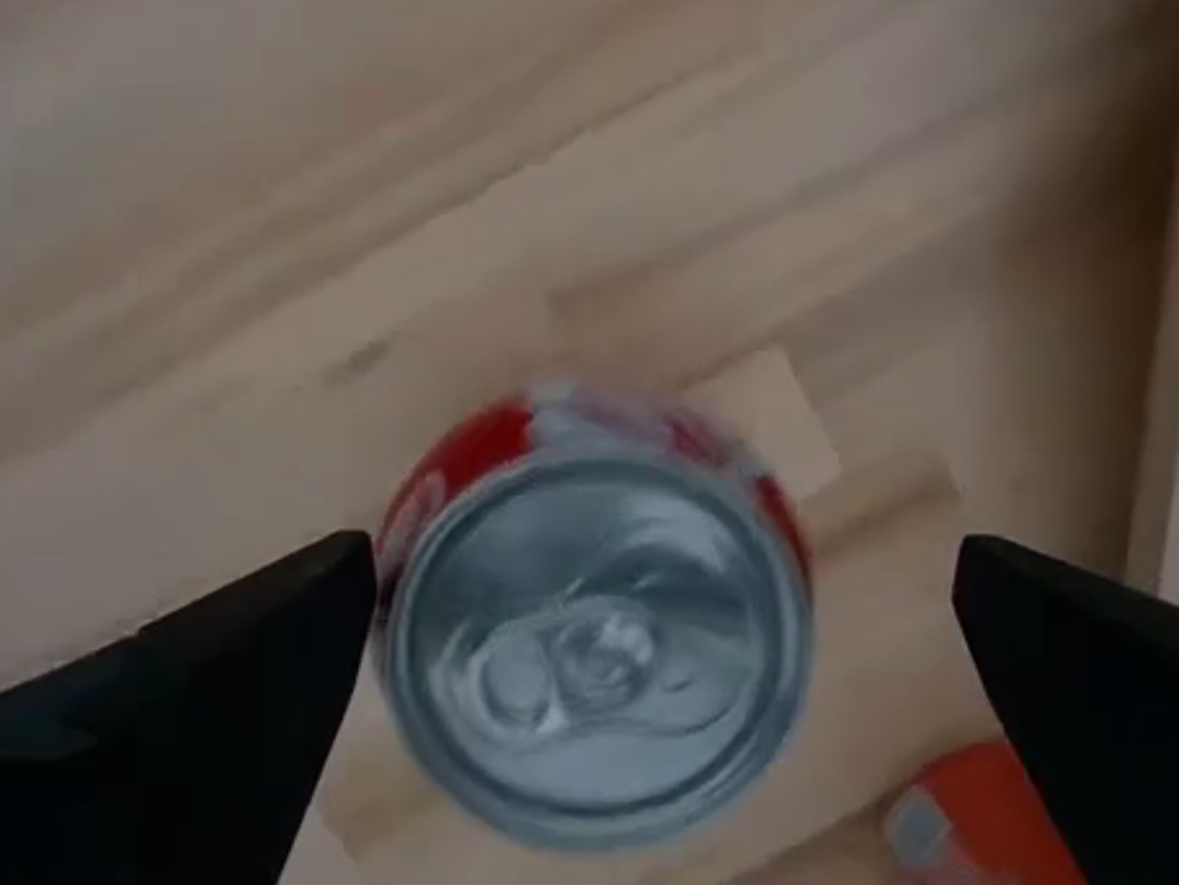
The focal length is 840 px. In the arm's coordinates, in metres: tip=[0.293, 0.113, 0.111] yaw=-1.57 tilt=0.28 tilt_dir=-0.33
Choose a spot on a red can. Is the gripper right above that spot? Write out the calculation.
Red can: at (599, 623)
Going straight down, the gripper lands at: (673, 576)
Gap right in the picture ≈ -0.010 m
Gap up in the picture ≈ -0.005 m
Picture right, in the arm's axes = (cos(yaw), sin(yaw)) = (cos(-1.57), sin(-1.57)) = (0.001, -1.000)
Picture up, in the arm's axes = (-sin(yaw), cos(yaw)) = (1.000, 0.001)
Move = gap right × picture right + gap up × picture up = -0.010 × (0.001, -1.000) + (-0.005) × (1.000, 0.001) = (-0.005, 0.010) m
Target = tip + move = (0.293, 0.113) + (-0.005, 0.010) = (0.288, 0.123) m
Length of the move = √((-0.005)² + 0.010²) = 0.011 m
Lined up (within 0.02 m)? 0.011 < 0.02, so yes
